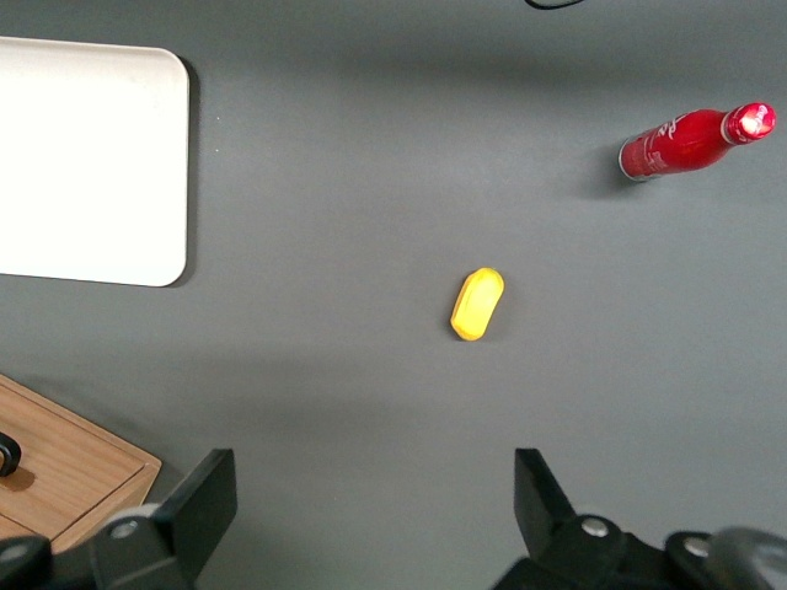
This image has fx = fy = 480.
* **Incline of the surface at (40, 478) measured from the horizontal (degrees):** 77 degrees
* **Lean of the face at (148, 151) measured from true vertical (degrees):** 90 degrees
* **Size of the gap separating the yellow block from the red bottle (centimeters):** 17.1 cm
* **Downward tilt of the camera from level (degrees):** 83 degrees
